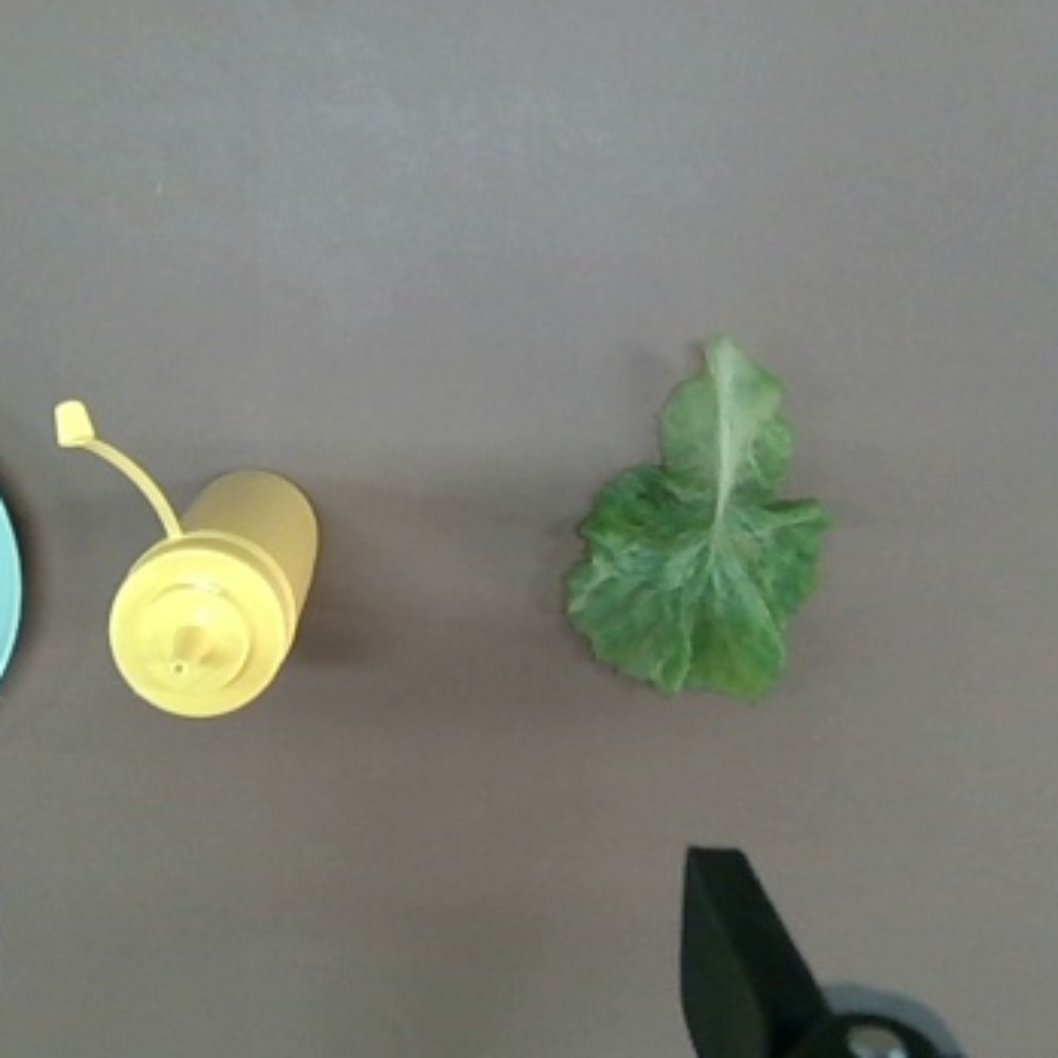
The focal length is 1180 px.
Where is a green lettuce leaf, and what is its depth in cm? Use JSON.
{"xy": [694, 573], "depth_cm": 55.2}
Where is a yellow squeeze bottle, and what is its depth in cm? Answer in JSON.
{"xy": [208, 609], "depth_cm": 39.5}
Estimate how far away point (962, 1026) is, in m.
0.598
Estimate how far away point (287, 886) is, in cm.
59.2
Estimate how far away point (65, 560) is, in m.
0.569
